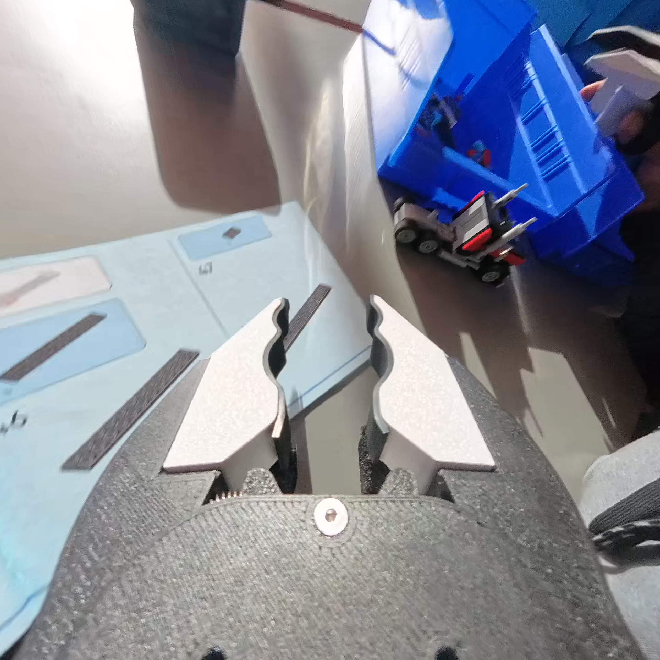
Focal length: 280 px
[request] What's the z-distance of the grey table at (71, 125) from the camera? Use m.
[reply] 0.155 m
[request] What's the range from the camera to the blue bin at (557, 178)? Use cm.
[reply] 29.9 cm
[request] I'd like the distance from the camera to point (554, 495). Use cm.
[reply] 5.7 cm
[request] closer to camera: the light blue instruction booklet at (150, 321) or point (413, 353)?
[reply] Point (413, 353)
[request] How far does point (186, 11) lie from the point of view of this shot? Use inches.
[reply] 7.8 in
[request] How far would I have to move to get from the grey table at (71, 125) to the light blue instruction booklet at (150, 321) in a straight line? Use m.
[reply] 0.124 m
